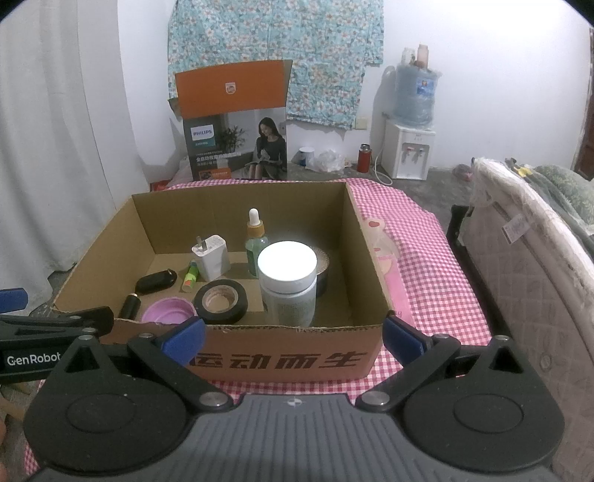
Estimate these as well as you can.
Please report the distance between the lens and the spot at (94, 124). Its depth is about 1.08 m.
What's the z-distance of the spot at (326, 25) from the camera? I'd estimate 1.28 m.
what is distance of the spot at (323, 87) to the camera Depth: 1.57 m.
Taking 0.62 m as the threshold, is the spot at (284, 58) beyond it from the camera? Yes
What distance is the spot at (313, 86) from the camera at? It's 1.56 m away.
From where this photo was taken, how far away is the spot at (462, 332)? It's 0.30 m away.
